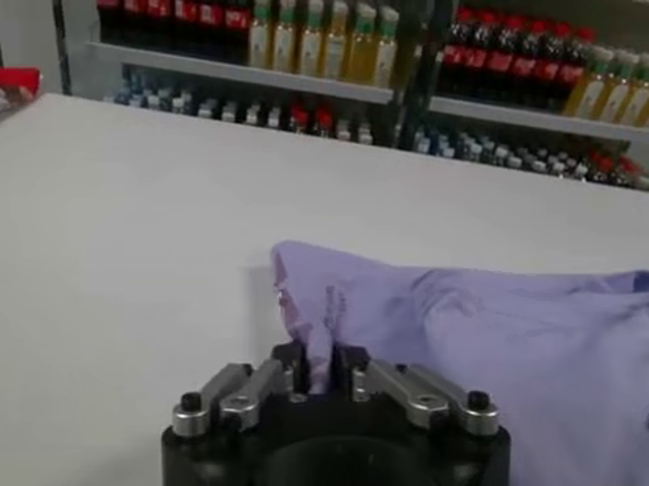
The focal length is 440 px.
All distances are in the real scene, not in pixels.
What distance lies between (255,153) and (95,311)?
0.932 feet

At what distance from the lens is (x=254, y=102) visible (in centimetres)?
151.0

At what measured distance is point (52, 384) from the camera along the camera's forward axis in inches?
7.90

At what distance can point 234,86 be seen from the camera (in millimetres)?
1512

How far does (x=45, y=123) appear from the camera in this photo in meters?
0.455

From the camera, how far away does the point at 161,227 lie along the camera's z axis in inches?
13.03

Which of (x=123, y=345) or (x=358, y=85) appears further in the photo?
(x=358, y=85)

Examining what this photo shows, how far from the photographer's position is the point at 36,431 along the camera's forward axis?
180 millimetres

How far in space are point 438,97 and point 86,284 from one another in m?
1.242

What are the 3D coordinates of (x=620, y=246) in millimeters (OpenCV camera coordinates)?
(292, 3, 451)

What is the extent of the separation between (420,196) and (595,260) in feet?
0.554

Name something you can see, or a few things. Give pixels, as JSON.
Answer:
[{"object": "T-shirt", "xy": [505, 337]}]

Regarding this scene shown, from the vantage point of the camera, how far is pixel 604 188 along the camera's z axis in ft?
1.944

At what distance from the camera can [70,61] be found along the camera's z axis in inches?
46.40

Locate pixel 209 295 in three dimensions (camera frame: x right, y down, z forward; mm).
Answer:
(-75, 34, 277)

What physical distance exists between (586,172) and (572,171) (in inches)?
1.47

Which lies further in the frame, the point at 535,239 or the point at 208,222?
the point at 535,239

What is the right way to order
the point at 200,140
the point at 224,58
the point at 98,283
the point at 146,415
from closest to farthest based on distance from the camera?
1. the point at 146,415
2. the point at 98,283
3. the point at 200,140
4. the point at 224,58
